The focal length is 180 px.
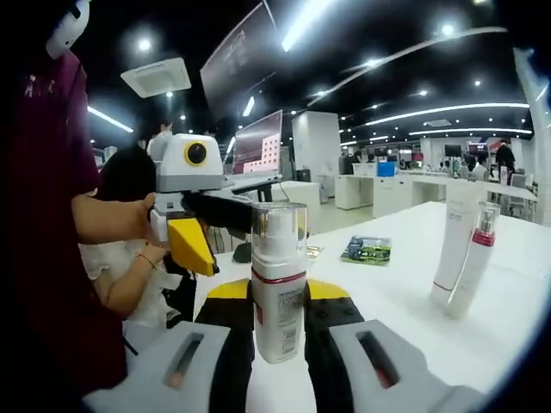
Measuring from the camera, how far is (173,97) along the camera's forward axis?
8.761 ft

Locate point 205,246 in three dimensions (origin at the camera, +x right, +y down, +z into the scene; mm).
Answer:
(-45, 27, 102)

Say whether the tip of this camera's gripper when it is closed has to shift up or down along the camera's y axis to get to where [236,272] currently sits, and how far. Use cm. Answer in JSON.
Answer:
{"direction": "down", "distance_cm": 9.8}

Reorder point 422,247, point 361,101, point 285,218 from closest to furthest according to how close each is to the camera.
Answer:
point 285,218 → point 422,247 → point 361,101

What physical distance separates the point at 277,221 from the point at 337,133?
5.142 meters

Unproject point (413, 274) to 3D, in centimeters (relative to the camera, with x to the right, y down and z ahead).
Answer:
(26.4, 14.2, 26.5)

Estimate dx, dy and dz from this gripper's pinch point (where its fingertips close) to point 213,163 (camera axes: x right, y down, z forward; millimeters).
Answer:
(-85, -99, 64)

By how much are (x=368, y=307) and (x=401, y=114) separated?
5622 millimetres

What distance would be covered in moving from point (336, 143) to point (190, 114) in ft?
12.543

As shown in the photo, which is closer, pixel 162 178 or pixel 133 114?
pixel 162 178

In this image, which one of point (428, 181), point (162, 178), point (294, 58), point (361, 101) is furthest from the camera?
point (361, 101)

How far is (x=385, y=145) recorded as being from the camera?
4885 millimetres

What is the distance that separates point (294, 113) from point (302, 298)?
17.536 feet

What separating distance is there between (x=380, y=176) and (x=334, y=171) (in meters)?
1.729

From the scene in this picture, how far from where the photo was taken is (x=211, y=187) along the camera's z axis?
0.197m

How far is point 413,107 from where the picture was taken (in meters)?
3.456

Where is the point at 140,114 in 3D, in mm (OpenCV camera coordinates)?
(-3151, -2006, 2884)

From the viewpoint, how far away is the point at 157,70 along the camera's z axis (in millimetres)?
1480

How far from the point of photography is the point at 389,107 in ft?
12.596

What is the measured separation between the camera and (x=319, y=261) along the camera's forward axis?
1.274 feet

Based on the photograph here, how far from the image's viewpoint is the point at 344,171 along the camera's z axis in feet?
11.656

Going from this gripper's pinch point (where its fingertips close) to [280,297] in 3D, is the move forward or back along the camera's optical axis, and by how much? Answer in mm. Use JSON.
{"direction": "back", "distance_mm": 36}

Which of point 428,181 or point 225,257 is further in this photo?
point 428,181

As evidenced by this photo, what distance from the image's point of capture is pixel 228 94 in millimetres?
686

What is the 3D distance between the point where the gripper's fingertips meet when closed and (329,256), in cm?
30.5

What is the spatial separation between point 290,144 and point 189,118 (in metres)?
3.007

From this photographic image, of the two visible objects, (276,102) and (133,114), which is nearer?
(133,114)
